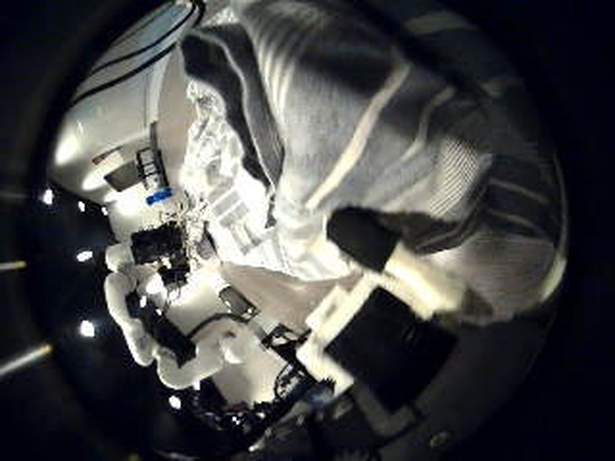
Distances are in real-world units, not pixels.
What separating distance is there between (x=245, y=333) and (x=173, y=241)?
44.8cm

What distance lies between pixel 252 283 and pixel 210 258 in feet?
0.534

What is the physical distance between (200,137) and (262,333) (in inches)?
26.34

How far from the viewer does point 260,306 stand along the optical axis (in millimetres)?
457

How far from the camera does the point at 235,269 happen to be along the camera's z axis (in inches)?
16.63

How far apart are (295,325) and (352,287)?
0.905 ft

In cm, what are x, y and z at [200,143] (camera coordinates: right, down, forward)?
(-16.4, -13.5, 18.2)

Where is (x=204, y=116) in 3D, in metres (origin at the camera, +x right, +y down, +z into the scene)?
(-0.135, -0.152, 0.143)

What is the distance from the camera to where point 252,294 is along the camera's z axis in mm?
439

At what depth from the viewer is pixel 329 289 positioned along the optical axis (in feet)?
0.560

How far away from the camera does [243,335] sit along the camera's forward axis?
47.3 centimetres

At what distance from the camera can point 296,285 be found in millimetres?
216

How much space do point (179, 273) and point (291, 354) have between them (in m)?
0.529

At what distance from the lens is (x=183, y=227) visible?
330 millimetres

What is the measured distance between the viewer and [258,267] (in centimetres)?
28.4

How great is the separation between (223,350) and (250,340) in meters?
0.117

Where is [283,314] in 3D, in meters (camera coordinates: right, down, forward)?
(-0.049, 0.224, 0.336)

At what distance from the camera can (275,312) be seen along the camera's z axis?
37.0cm
